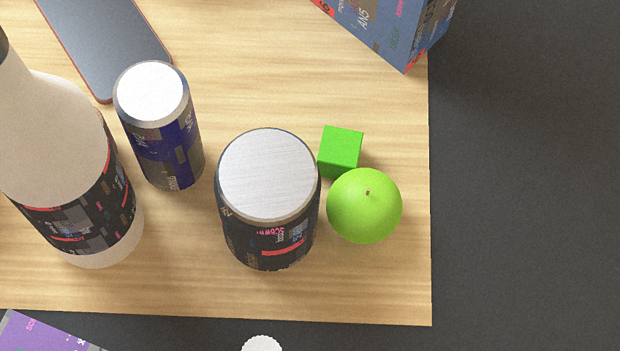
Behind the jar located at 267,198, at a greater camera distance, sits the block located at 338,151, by eleven centimetres.
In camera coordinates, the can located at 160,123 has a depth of fifty-eight centimetres.
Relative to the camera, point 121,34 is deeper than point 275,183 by seventeen centimetres.
